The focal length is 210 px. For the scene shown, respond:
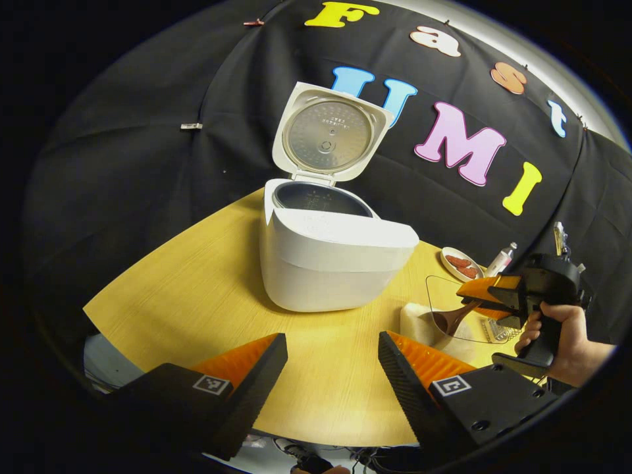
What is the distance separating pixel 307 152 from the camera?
1.482 ft

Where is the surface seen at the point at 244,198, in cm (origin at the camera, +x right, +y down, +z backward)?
(-24.8, -15.1, -68.7)

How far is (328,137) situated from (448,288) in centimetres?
58.8

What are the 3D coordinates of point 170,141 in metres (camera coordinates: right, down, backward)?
(-0.591, -0.432, -0.609)

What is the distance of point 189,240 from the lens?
1.384 ft

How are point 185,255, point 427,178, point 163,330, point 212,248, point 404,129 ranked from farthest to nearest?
point 427,178
point 404,129
point 212,248
point 185,255
point 163,330

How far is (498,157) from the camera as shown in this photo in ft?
1.89

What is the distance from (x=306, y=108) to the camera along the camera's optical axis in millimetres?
363

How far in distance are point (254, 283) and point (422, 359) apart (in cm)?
33.8

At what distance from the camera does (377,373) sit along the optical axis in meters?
0.26

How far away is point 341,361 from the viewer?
0.27 meters

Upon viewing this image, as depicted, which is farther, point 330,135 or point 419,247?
point 419,247

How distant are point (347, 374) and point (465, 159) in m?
0.91

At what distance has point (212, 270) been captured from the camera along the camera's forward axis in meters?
0.37

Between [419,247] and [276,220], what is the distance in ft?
2.15

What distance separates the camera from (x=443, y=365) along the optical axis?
0.08 meters

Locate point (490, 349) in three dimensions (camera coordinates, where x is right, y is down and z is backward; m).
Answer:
(0.439, 0.330, -0.317)

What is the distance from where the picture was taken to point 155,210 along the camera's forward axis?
0.70 meters

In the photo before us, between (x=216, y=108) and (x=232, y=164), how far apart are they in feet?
1.03

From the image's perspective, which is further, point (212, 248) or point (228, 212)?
point (228, 212)

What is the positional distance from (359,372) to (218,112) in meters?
1.07

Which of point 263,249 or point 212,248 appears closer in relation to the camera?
point 263,249

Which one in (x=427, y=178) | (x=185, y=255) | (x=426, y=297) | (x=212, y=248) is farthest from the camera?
(x=427, y=178)
